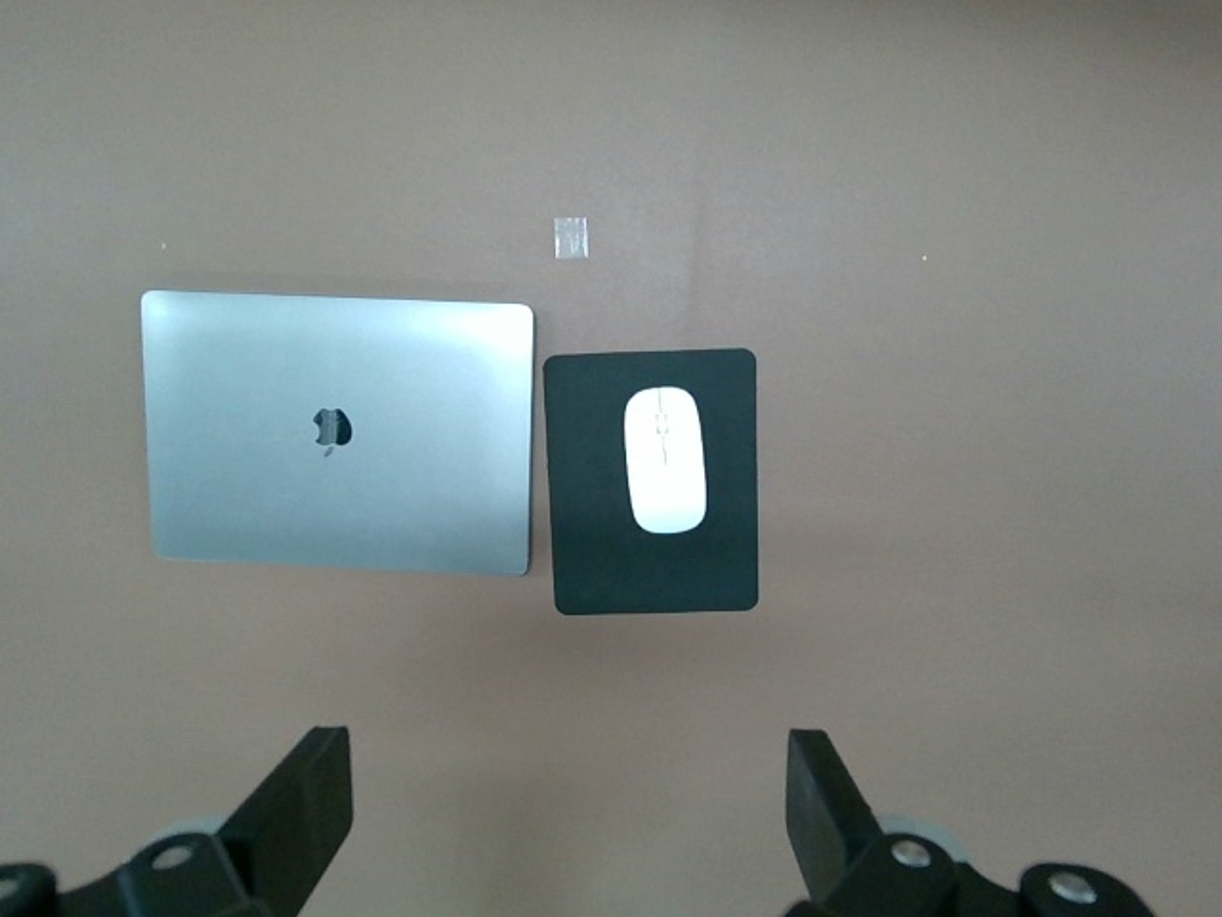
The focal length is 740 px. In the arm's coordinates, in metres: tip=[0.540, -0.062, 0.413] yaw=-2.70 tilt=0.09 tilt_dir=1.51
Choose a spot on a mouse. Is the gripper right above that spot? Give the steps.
Mouse: at (663, 444)
Spot straight below the gripper: (627, 457)
Gap right in the image ≈ 0.028 m
Gap up in the image ≈ 0.010 m
Image right, in the arm's axes = (cos(yaw), sin(yaw)) = (cos(-2.70), sin(-2.70)) = (-0.904, -0.427)
Image up, in the arm's axes = (-sin(yaw), cos(yaw)) = (0.427, -0.904)
Move = gap right × image right + gap up × image up = 0.028 × (-0.904, -0.427) + 0.010 × (0.427, -0.904) = (-0.021, -0.021) m
Goal = tip + move = (0.540, -0.062) + (-0.021, -0.021) = (0.519, -0.083) m
Distance to move = √((-0.021)² + (-0.021)²) = 0.030 m
Lined up (within 0.02 m)? 0.030 ≥ 0.02, so no
